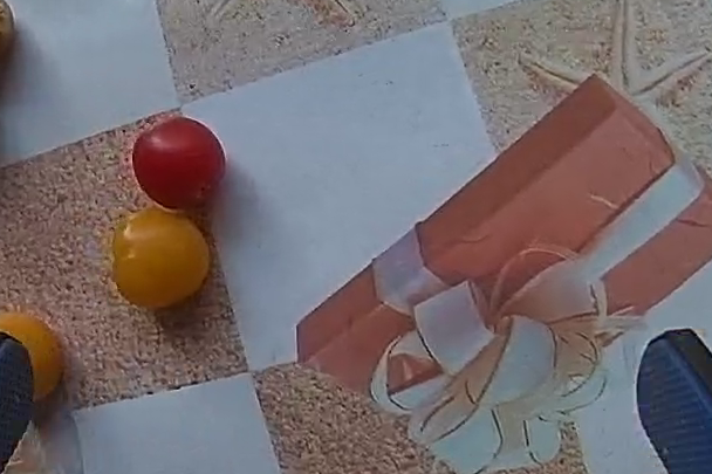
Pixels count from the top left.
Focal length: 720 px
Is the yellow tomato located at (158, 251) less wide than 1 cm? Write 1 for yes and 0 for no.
0
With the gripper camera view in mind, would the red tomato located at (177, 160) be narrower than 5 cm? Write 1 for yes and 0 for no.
1
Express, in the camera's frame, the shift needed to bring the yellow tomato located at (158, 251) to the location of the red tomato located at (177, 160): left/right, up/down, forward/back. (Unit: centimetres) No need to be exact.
Right: 0 cm, up: 2 cm, forward: 0 cm
